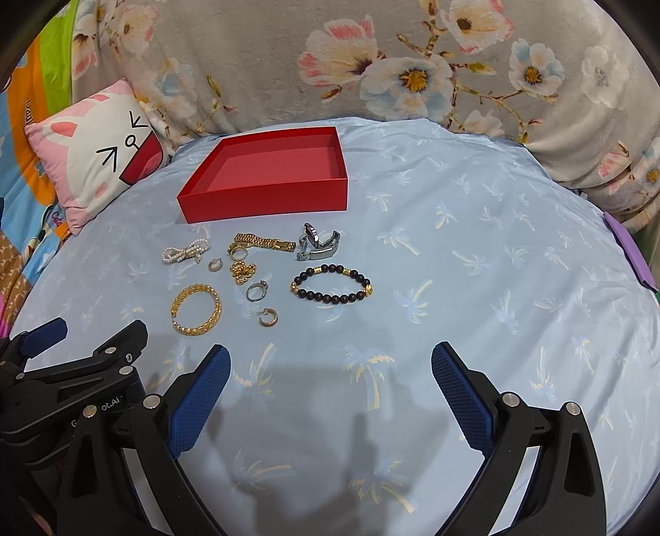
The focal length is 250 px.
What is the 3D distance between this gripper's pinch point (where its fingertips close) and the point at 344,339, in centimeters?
8.6

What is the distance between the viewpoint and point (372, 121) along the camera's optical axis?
53.4 centimetres

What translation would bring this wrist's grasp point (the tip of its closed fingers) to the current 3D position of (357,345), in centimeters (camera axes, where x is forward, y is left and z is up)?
(8.1, -2.0, -2.1)

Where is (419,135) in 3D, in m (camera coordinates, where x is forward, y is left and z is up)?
(0.494, -0.201, 0.325)

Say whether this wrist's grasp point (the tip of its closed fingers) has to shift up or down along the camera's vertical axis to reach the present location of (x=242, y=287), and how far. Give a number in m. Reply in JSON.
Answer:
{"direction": "up", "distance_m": 0.026}

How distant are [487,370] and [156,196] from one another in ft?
1.954

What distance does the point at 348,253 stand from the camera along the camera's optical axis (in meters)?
0.285

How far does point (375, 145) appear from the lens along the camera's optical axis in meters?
0.468

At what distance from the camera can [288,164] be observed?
442mm

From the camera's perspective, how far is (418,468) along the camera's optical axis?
137 mm

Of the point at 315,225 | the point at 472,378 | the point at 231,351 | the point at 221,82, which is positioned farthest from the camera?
the point at 221,82

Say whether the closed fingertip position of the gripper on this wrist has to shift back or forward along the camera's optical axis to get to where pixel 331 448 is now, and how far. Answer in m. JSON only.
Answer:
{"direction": "forward", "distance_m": 0.023}

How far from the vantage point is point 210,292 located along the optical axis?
9.78 inches

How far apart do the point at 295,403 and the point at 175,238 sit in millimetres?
283

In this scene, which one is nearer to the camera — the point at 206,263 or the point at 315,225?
the point at 206,263

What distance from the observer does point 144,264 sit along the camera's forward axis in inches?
11.07

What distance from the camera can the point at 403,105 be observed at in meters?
0.496

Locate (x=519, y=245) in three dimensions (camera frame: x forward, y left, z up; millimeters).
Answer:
(295, -270, 45)

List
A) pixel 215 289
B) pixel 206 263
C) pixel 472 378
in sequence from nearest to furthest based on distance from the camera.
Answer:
pixel 472 378
pixel 215 289
pixel 206 263

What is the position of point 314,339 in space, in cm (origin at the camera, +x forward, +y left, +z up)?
(21.4, 1.4, -5.3)

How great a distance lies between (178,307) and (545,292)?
42.9 cm

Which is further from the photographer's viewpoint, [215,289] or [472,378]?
[215,289]

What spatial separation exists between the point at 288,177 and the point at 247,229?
0.464ft

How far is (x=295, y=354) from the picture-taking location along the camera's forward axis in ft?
0.671

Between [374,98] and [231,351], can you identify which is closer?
[231,351]

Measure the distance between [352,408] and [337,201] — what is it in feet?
0.833

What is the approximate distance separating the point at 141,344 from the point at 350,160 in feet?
1.473
